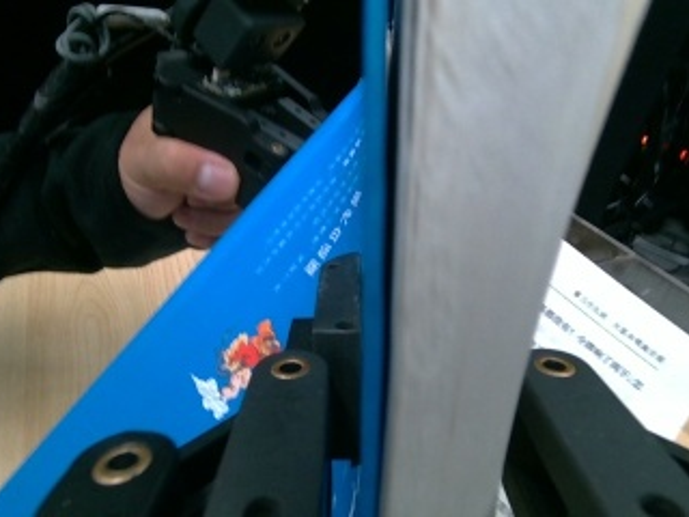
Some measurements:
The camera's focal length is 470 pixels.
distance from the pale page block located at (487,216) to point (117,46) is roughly 252mm
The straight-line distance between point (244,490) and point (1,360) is 402mm.
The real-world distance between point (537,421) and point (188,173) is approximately 187mm.
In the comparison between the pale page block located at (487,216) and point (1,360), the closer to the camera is the pale page block located at (487,216).
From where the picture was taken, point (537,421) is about 62mm away.
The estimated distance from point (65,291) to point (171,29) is 303mm.
